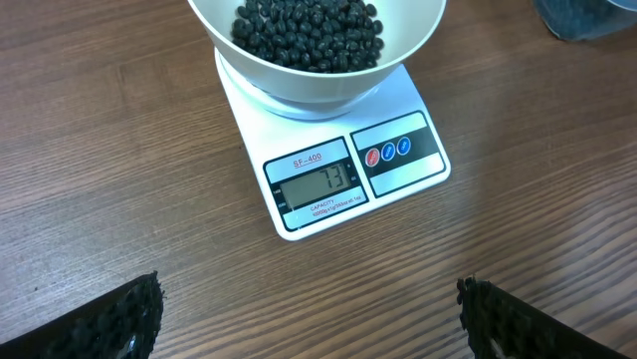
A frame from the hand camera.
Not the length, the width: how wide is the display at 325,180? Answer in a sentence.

Side to side, the width of the display at 325,180 is about 2.0 cm.

